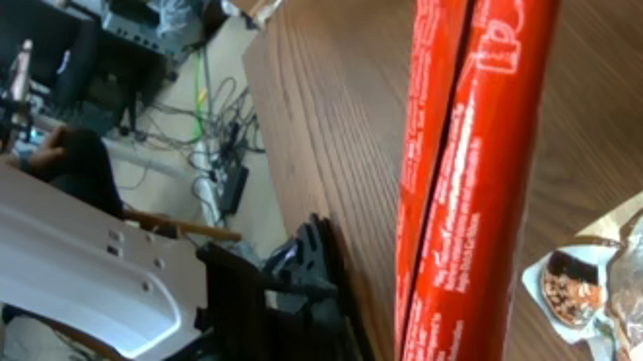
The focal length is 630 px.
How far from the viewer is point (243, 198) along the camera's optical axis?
3117mm

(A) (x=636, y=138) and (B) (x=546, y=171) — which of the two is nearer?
(A) (x=636, y=138)

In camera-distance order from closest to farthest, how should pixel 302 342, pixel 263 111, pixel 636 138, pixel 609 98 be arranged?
1. pixel 636 138
2. pixel 609 98
3. pixel 302 342
4. pixel 263 111

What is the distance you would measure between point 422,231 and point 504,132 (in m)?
0.02

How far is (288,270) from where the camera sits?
594 millimetres

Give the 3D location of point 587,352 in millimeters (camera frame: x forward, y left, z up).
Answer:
(351, -155, -100)

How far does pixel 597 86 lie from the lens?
0.42 metres

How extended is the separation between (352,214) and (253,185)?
8.273 ft

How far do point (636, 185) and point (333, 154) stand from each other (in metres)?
0.34

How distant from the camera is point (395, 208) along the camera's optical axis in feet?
1.78

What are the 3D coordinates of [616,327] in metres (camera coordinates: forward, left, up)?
(0.315, -0.155, -0.077)

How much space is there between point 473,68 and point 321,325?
0.46m

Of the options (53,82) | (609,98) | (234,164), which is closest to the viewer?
(609,98)

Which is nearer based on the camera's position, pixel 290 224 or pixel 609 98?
pixel 609 98

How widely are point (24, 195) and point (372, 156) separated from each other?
0.34 m

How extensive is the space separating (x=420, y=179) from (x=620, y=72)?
1.231 feet

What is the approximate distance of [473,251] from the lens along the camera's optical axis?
8.2cm

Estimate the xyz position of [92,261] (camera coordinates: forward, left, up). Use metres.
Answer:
(0.337, 0.119, -0.042)

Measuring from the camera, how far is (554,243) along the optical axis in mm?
397

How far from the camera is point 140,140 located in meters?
4.35

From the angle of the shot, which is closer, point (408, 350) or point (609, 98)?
point (408, 350)

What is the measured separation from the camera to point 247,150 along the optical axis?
128.44 inches

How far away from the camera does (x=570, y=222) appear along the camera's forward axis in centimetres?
39.3
